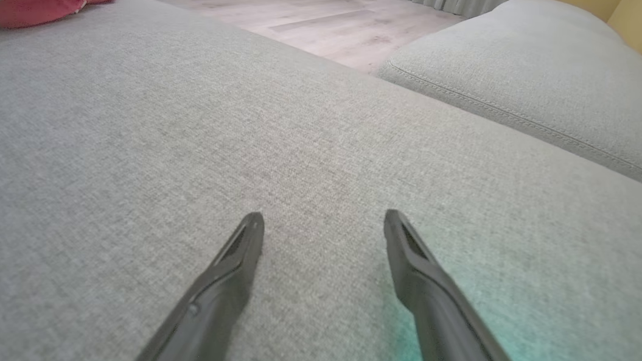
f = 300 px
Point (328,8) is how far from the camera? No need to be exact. About 227 cm.
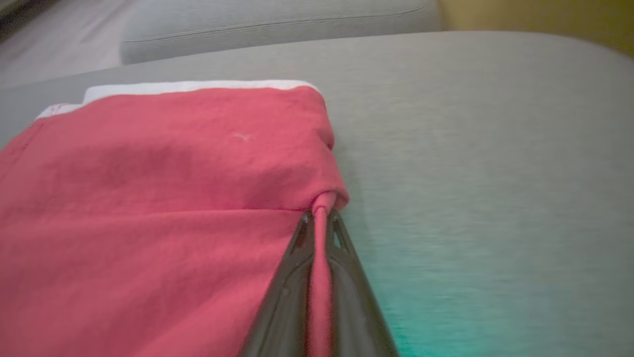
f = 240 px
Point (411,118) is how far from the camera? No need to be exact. About 16 cm.
